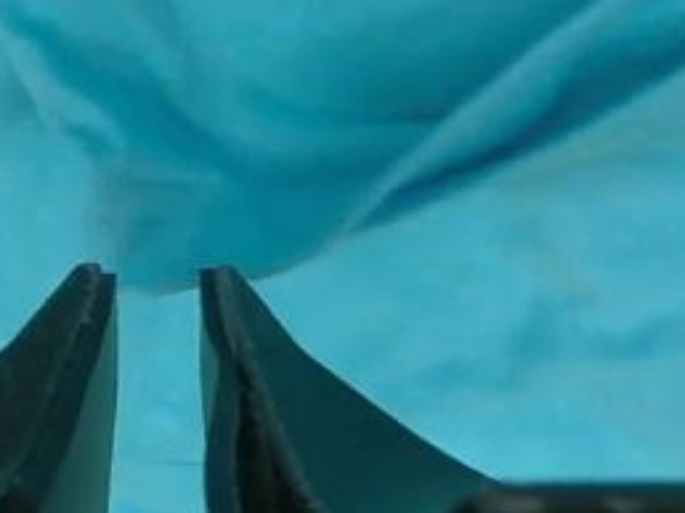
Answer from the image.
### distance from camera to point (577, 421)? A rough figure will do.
roughly 0.22 m

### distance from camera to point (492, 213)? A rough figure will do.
roughly 0.19 m

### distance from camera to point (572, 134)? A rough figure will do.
roughly 0.18 m

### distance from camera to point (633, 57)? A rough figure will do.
roughly 0.18 m

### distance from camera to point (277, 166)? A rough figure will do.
roughly 0.19 m

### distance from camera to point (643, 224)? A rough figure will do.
roughly 0.20 m

